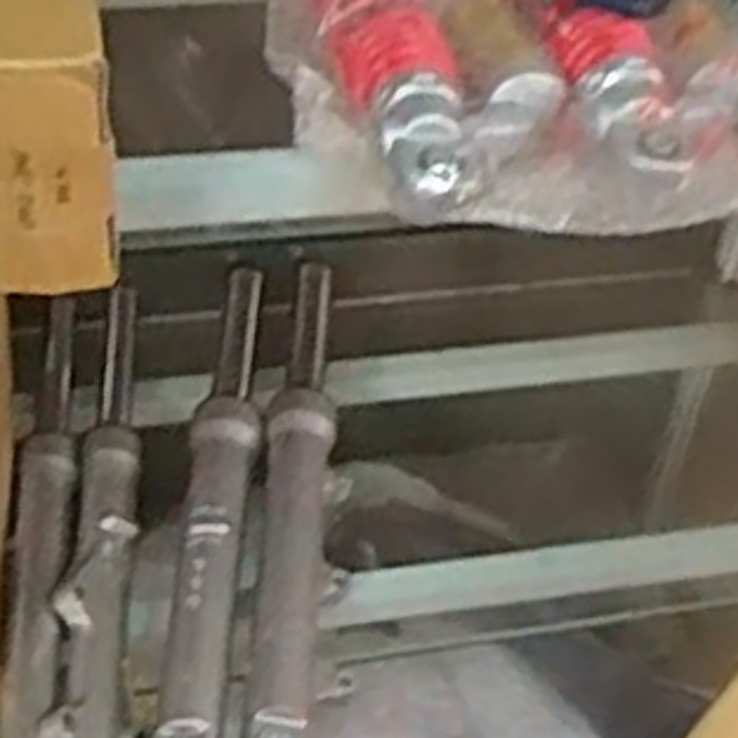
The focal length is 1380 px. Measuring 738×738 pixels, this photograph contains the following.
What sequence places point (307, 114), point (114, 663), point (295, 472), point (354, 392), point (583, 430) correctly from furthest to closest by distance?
1. point (583, 430)
2. point (354, 392)
3. point (295, 472)
4. point (114, 663)
5. point (307, 114)

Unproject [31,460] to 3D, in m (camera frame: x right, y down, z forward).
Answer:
(-0.237, 0.065, 0.973)

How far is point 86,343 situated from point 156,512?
15.2cm

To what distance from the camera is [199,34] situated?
89.0 centimetres

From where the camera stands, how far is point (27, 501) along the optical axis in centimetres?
94.4

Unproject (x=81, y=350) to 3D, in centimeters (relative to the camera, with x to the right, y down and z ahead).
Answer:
(-22.4, -1.4, 108.5)

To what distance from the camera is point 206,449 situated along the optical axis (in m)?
0.997

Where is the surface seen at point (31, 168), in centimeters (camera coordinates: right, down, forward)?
(-13.8, -8.2, 57.5)

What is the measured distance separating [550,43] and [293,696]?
16.27 inches

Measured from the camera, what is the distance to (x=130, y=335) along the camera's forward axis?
1.069 m

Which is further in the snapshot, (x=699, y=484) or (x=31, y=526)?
(x=699, y=484)

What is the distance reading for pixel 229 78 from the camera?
3.067 ft

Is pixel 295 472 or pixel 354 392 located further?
pixel 354 392

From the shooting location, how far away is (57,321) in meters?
1.098

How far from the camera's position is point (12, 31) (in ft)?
1.847

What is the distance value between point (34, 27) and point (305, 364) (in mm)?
533

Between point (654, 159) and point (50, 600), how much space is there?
473 mm

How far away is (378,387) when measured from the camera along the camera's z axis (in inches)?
43.43

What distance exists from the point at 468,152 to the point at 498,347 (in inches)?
21.19

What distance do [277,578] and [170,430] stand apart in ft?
0.605

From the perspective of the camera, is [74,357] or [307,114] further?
[74,357]

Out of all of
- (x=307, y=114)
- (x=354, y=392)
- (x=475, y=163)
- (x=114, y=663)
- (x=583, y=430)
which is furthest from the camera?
(x=583, y=430)

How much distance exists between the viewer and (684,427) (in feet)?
4.359
